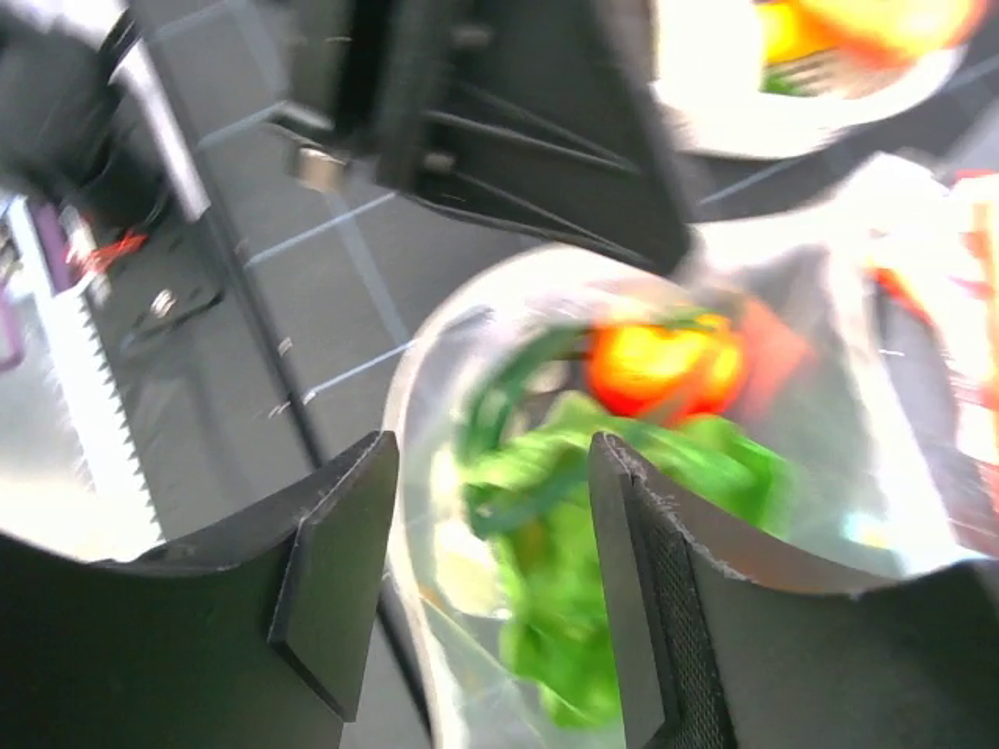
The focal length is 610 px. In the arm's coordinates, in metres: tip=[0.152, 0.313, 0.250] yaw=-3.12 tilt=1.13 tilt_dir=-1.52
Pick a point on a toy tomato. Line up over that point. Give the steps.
Toy tomato: at (643, 365)
Spot straight below the gripper: (514, 499)
Offset right in the picture: about 0.065 m
Offset up in the picture: about 0.060 m
Picture right, in the arm's axes = (cos(yaw), sin(yaw)) = (cos(-3.12), sin(-3.12)) = (-1.000, -0.022)
Picture up, in the arm's axes = (-sin(yaw), cos(yaw)) = (0.022, -1.000)
Move = offset right * picture right + offset up * picture up = 0.065 * (-1.000, -0.022) + 0.060 * (0.022, -1.000) = (-0.064, -0.061) m
Target = tip + move = (0.152, 0.313) + (-0.064, -0.061) = (0.088, 0.252) m
Distance to move = sqrt((-0.064)^2 + (-0.061)^2) = 0.088 m
Lined up already (within 0.02 m)? 0.088 >= 0.02, so no
